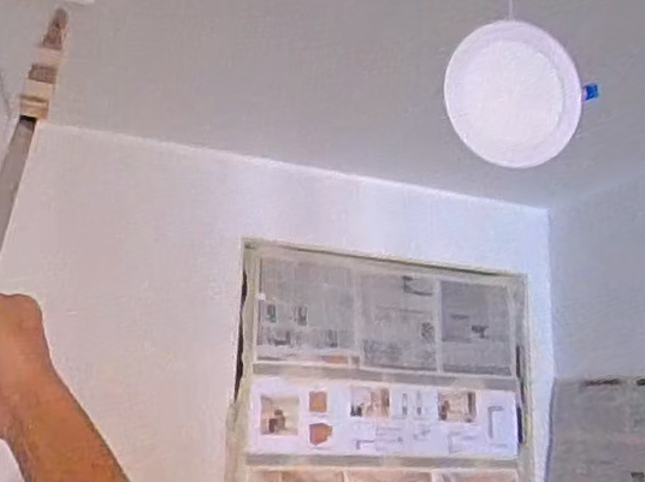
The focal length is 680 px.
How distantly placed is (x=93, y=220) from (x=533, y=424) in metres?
1.565

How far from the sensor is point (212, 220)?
1.950 meters

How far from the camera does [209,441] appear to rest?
192.4cm

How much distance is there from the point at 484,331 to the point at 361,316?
469mm

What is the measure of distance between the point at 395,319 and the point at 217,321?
57.2 cm

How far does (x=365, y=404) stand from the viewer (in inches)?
82.88

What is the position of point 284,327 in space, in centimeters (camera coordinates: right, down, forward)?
(-11.3, 25.8, 203.5)

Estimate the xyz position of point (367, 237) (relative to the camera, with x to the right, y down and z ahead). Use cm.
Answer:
(13.9, -1.1, 210.5)

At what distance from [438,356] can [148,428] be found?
92.5cm

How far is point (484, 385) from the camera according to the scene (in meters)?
2.259

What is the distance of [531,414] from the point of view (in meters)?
2.300

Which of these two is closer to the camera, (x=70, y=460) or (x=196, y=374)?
(x=70, y=460)

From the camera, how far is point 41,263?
1.907 metres

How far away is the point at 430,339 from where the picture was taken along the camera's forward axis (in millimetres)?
2216

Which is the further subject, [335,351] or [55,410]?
[335,351]

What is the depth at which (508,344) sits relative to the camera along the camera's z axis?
2.309 m

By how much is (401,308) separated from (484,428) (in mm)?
495

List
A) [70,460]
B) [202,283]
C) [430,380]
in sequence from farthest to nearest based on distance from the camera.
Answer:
[430,380]
[202,283]
[70,460]

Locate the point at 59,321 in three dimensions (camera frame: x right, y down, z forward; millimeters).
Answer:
(-739, 227, 1930)

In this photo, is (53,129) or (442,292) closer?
(53,129)

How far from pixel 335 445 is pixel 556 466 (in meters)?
0.796

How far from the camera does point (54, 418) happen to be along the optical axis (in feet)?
1.341

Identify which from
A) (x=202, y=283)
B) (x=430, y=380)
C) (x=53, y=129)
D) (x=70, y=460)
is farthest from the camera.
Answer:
(x=430, y=380)
